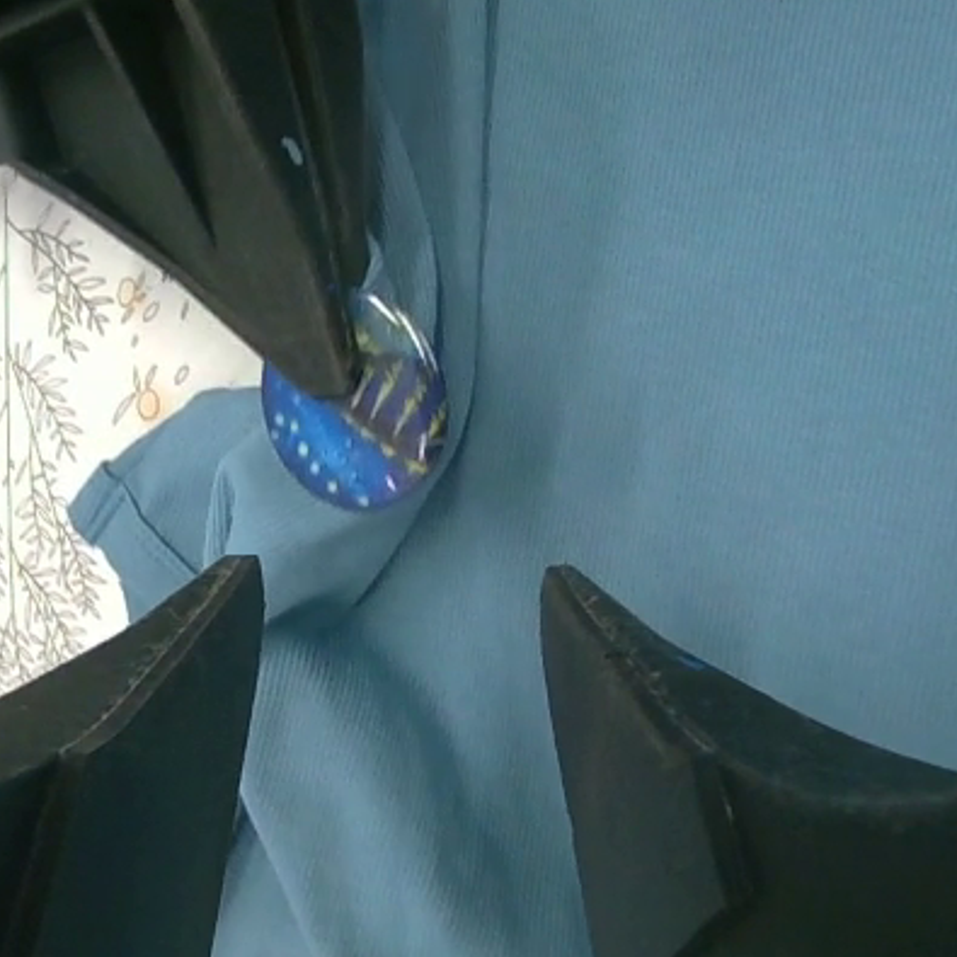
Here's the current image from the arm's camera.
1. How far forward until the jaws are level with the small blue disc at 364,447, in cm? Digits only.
3.7
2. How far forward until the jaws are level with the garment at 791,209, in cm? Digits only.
8.6
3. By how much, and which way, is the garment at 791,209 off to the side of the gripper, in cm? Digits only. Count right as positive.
8.1
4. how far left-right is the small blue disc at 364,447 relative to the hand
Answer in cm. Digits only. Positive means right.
-0.7
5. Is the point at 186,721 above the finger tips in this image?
no
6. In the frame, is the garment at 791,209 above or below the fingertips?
above
